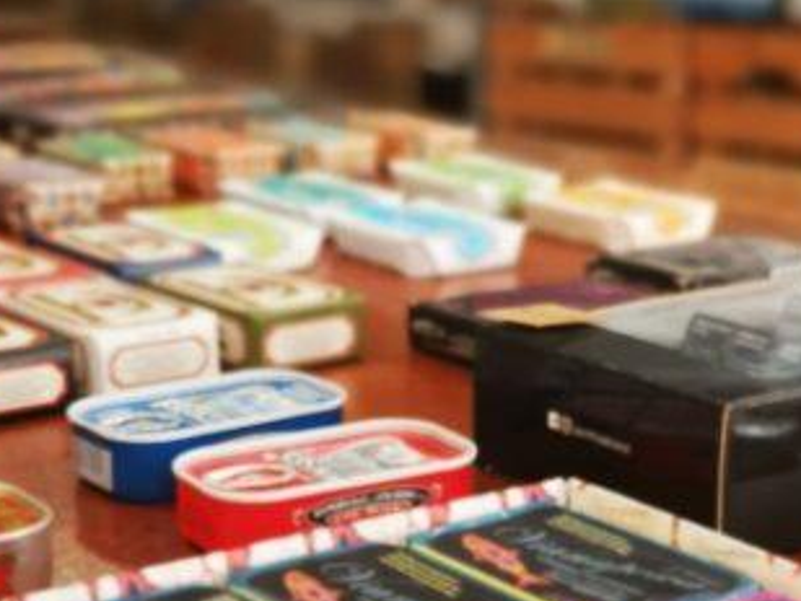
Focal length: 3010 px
From where the picture was taken, the blue sardine tin near 190,423 is about 1106 millimeters away.
Of the spot at pixel 581,389 and the spot at pixel 47,356, the shallower in depth is the spot at pixel 581,389.
The camera sees the spot at pixel 304,490 at a depth of 1012 millimeters.
A straight line from the spot at pixel 304,490 to the blue sardine tin near 190,423 would be 109 millimeters long.
